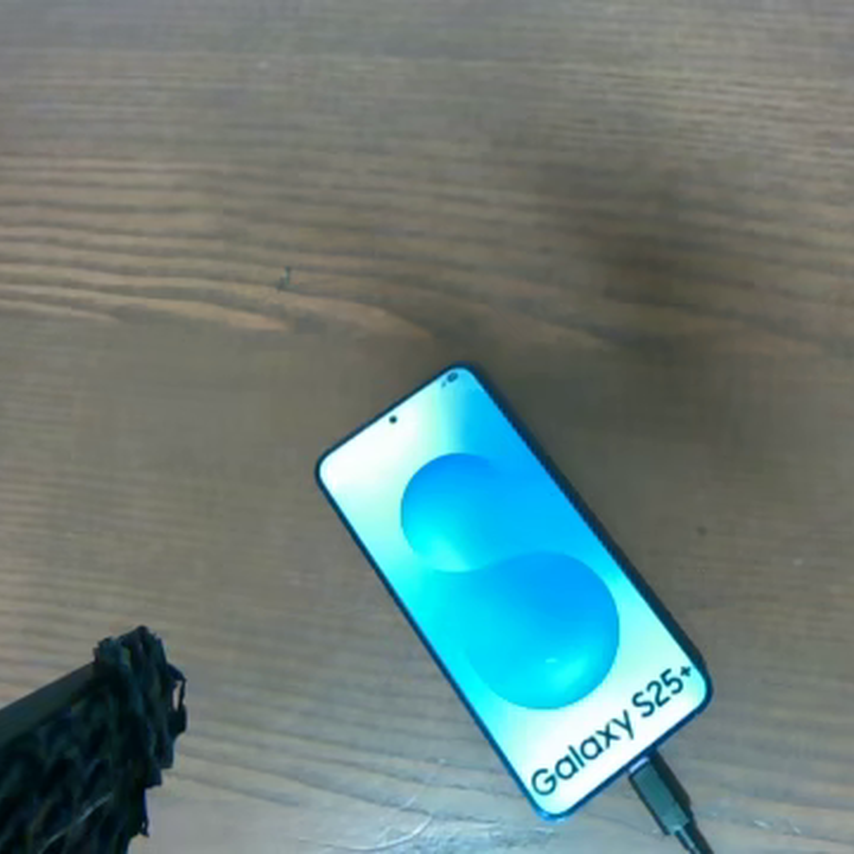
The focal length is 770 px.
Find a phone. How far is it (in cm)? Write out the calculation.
Position in the image: (565, 655)
Edge pixels: (392, 408), (634, 757)
Size in the image = √((634 - 392)² + (757 - 408)²) = 425 px
Real size ≈ 15.2 cm
Depth = focal length × real size / size in the image = 770 × 15.2 / 425 = 27.5 cm
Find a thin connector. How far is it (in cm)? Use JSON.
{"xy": [651, 774], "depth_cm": 26.3}
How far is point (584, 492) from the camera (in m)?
0.296
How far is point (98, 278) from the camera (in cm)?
33.3
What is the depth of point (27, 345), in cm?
32.5
